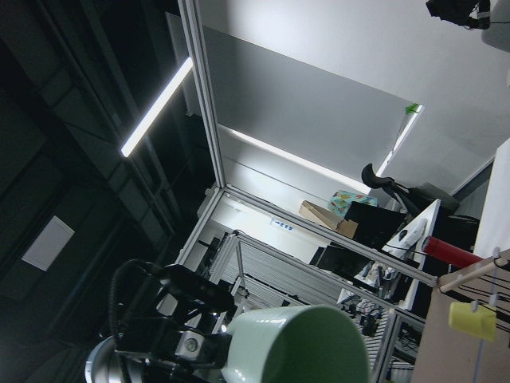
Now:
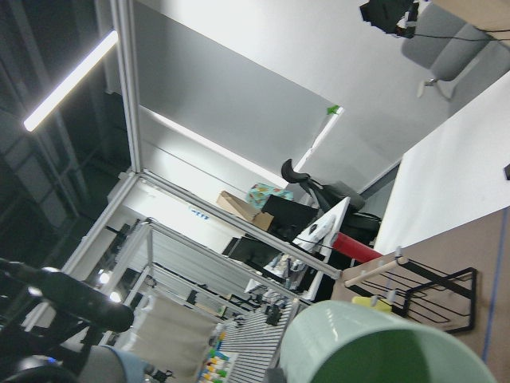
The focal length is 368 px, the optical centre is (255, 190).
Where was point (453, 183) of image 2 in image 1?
out of view
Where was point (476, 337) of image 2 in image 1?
out of view
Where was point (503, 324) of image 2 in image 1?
out of view
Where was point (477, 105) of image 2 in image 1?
out of view
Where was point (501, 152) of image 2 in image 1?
out of view
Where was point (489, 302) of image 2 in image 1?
out of view
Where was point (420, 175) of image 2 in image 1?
out of view
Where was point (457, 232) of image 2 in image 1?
out of view
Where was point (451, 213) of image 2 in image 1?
out of view
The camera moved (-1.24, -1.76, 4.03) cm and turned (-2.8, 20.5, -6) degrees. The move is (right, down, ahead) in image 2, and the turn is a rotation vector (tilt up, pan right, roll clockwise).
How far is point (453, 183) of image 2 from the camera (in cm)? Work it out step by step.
Same point in image 1: out of view, so can't triangulate
Depth ~ 94.4 cm
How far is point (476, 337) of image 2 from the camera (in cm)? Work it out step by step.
Same point in image 1: out of view, so can't triangulate
Depth ~ 60.5 cm
